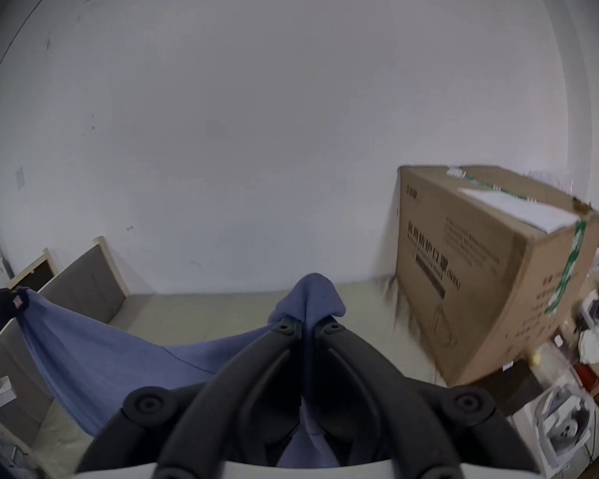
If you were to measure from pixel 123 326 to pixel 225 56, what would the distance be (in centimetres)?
127.9

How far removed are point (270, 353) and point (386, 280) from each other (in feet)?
3.230

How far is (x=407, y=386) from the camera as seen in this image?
0.175 feet

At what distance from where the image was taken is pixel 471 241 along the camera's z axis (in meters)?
0.409

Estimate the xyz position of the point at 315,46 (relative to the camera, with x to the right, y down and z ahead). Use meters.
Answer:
(0.052, -0.676, 0.576)

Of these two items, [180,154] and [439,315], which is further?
[180,154]

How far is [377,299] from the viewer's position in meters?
0.861

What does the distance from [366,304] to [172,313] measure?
2.889 feet

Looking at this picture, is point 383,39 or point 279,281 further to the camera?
point 279,281

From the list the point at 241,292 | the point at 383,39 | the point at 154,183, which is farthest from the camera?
the point at 241,292

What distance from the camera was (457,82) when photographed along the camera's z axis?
59.0 cm

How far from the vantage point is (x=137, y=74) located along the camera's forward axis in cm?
58.5

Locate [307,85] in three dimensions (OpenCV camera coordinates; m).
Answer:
(0.024, -0.538, 0.648)

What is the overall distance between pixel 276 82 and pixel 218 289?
946 mm

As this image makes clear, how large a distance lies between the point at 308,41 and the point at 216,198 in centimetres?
69.7

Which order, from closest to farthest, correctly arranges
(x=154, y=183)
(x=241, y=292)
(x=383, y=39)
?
(x=383, y=39) < (x=154, y=183) < (x=241, y=292)

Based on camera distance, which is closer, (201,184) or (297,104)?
(297,104)

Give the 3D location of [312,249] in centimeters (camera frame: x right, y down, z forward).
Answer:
(5.4, 4.3, 93.6)

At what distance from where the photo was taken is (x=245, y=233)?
0.907m

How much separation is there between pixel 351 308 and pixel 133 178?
43.38 inches

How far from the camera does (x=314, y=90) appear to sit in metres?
0.657

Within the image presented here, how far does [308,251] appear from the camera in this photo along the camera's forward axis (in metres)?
0.939

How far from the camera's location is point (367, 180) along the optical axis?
0.805 m
